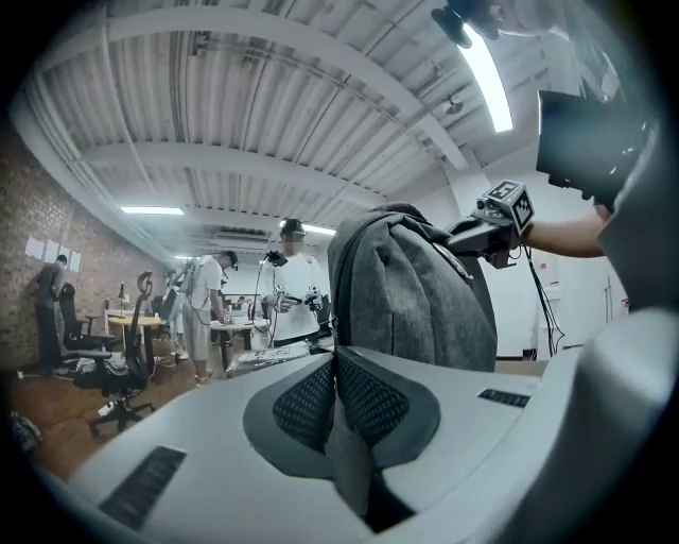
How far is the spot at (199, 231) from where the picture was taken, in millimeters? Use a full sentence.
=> In camera coordinates, the spot at (199, 231) has a depth of 3309 millimeters.
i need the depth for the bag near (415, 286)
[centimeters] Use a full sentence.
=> The camera sees the bag near (415, 286) at a depth of 12.7 centimeters.
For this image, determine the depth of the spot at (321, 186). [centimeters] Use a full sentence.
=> The estimated depth of the spot at (321, 186) from the camera is 228.9 centimeters.
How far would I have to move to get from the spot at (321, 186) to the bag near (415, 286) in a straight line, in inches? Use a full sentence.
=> In the real scene, the spot at (321, 186) and the bag near (415, 286) are separated by 99.3 inches, point to point.
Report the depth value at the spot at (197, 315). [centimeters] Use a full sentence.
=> Measured from the camera, the spot at (197, 315) is 146.5 centimeters away.
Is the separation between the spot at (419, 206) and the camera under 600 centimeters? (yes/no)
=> Yes
